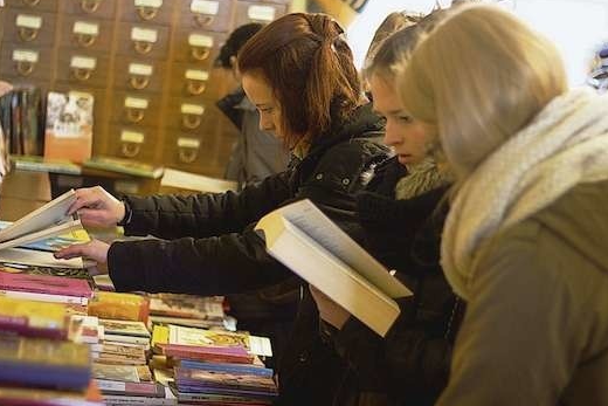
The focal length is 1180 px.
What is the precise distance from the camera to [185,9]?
20.5 feet

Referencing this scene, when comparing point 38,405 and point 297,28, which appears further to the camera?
point 297,28

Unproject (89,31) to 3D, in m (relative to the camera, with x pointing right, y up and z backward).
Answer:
(-1.13, 0.91, -6.20)

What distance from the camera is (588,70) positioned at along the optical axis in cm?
589

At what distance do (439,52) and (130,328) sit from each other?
1.57 m

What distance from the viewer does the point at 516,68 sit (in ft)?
5.55

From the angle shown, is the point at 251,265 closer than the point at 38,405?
No

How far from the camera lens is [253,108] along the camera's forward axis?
5430 millimetres

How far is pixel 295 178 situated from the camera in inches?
116

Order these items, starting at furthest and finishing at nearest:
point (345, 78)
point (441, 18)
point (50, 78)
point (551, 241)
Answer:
point (50, 78) → point (345, 78) → point (441, 18) → point (551, 241)

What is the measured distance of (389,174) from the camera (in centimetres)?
240

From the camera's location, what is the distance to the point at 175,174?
17.8 feet

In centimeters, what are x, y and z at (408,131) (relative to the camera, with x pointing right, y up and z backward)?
(19, 13, -215)

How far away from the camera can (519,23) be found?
1747 millimetres

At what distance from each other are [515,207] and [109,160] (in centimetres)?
447

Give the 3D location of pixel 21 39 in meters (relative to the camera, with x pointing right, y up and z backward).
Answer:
(-1.47, 0.85, -6.12)

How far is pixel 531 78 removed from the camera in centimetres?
170

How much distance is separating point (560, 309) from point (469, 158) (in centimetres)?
25

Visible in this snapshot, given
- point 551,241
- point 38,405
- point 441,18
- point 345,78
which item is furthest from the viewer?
point 345,78

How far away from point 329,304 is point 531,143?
62cm

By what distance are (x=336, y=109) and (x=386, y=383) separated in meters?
0.83

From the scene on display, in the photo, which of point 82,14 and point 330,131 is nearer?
point 330,131

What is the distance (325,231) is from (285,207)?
89 millimetres
